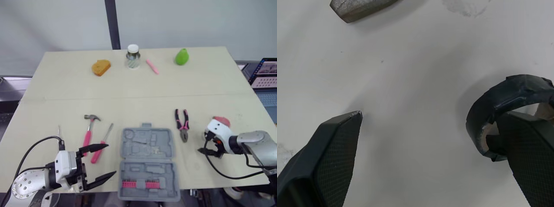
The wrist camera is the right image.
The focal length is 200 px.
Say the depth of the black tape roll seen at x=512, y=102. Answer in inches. ~3.3 in.
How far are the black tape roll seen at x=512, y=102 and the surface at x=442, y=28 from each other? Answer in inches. ~2.1 in.
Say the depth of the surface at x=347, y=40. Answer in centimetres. ~10.7 cm.
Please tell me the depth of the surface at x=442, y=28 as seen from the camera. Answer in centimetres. ~10.7 cm.
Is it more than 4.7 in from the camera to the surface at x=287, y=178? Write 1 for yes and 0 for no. 0
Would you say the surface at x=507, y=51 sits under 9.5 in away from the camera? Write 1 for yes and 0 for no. 1
